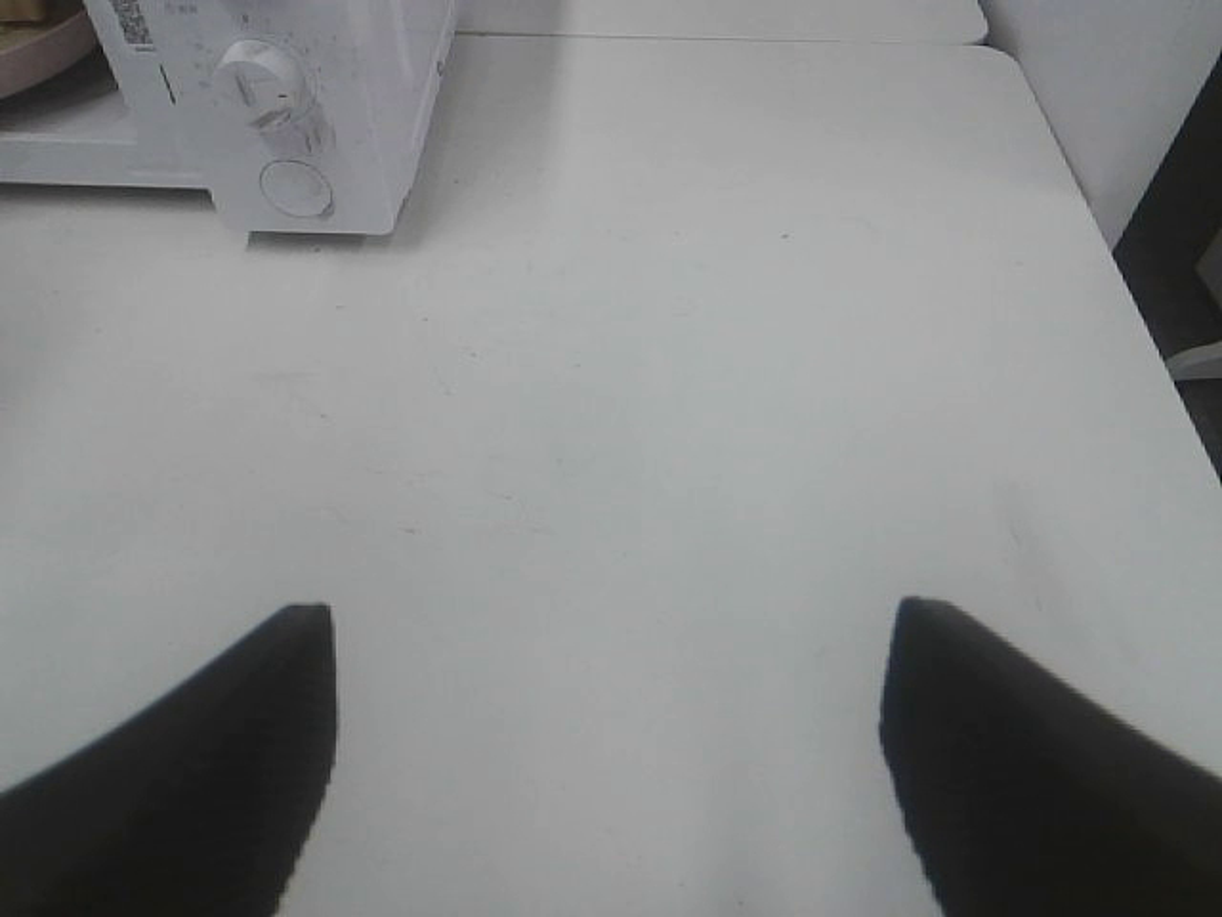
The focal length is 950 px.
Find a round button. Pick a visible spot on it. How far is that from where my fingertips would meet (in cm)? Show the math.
Where the fingertips would meet: pixel (611, 668), depth ≈ 12.0 cm
Round button: pixel (296, 188), depth ≈ 49.9 cm
Ahead = object depth − fingertip depth = 49.9 − 12.0 = 37.9 cm
Right of the fingertips ≈ -16.3 cm
Down from the fingertips ≈ -15.2 cm
Straight-line distance = √(ahead² + right² + down²) = √(37.9² + (-16.3)² + (-15.2)²) = 44.0 cm
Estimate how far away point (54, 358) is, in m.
0.482
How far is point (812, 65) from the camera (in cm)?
67.5
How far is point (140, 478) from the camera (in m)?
0.433
